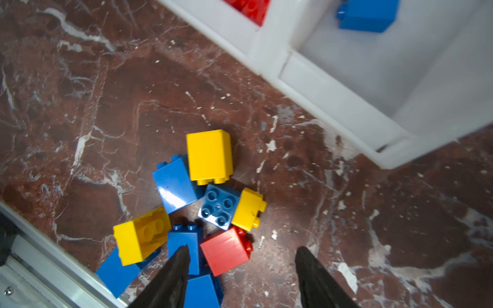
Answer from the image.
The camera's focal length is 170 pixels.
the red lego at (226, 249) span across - 4.3 cm
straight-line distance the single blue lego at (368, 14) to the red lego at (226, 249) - 22.2 cm
